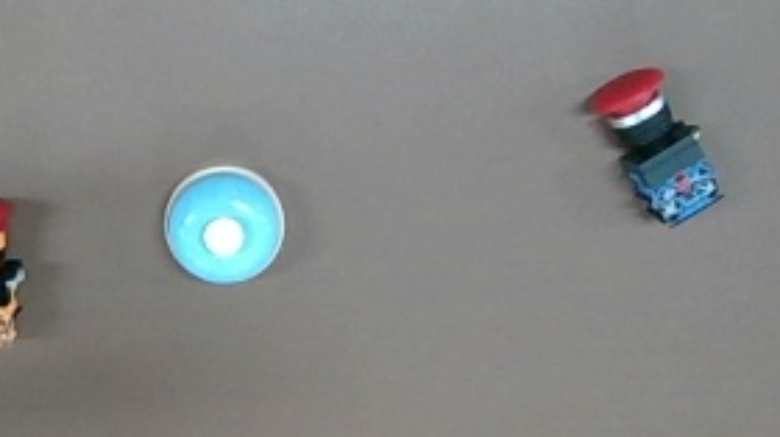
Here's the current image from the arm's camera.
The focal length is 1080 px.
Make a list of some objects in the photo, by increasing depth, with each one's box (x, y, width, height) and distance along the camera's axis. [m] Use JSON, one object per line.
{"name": "light blue round object", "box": [164, 167, 120, 117], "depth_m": 0.548}
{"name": "white round object", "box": [201, 217, 47, 42], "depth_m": 0.549}
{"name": "blue black red figurine", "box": [591, 67, 131, 158], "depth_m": 0.558}

